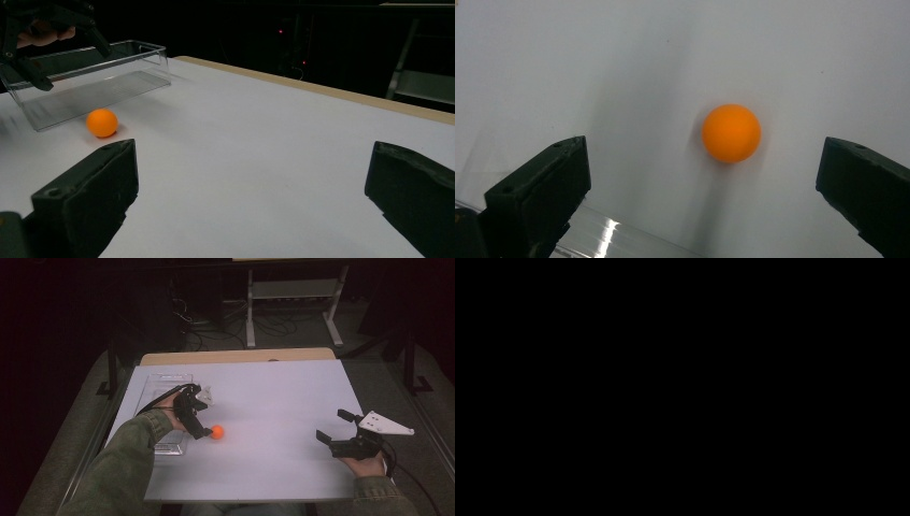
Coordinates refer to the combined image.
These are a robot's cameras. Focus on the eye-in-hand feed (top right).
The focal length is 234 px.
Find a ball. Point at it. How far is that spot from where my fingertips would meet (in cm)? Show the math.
Where the fingertips would meet: pixel (702, 144), depth ~ 11.4 cm
Ball: pixel (731, 132), depth ~ 15.0 cm
Forward = object depth - fingertip depth = 15.0 - 11.4 = 3.6 cm
Right of the fingertips ~ 2.2 cm
Down from the fingertips ~ -0.5 cm
Distance = sqrt(forward**2 + right**2 + down**2) = sqrt(3.6**2 + 2.2**2 + (-0.5)**2) = 4.2 cm
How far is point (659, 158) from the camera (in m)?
0.191
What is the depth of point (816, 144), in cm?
17.3
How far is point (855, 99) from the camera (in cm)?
17.2
